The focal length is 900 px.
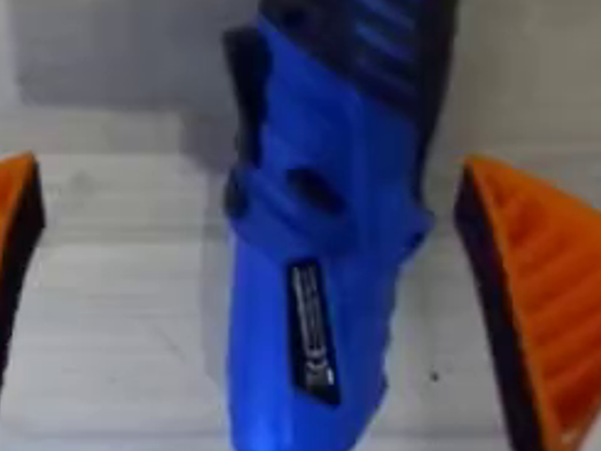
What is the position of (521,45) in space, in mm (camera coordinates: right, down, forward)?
(62, -51, 255)

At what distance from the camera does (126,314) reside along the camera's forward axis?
300mm

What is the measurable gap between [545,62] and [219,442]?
17.7 centimetres

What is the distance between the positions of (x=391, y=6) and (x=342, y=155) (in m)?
0.039

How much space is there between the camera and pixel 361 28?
20.8 centimetres

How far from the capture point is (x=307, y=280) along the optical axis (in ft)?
0.792

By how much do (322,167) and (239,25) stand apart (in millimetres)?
52

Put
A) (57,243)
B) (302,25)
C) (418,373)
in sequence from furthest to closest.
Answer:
(418,373), (57,243), (302,25)

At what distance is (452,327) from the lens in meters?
0.308

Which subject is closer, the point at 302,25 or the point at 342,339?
the point at 302,25

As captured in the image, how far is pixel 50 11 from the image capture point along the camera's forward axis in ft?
0.796

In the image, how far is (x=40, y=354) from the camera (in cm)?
30.8

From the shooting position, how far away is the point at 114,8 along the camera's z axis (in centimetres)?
24.3

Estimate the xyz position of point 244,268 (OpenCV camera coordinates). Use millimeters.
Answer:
(-16, 12, 249)

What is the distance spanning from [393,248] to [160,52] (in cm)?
8.5

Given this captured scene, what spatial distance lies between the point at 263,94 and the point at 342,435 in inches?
4.28

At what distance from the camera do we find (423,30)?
0.211 metres

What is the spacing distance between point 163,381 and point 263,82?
0.137m

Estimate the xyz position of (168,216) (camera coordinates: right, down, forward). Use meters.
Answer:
(-0.042, -0.003, 0.280)

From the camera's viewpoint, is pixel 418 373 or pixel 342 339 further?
pixel 418 373

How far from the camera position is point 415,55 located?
0.698ft

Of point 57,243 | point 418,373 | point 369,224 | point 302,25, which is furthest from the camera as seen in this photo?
point 418,373

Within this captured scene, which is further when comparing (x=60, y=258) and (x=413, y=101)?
(x=60, y=258)
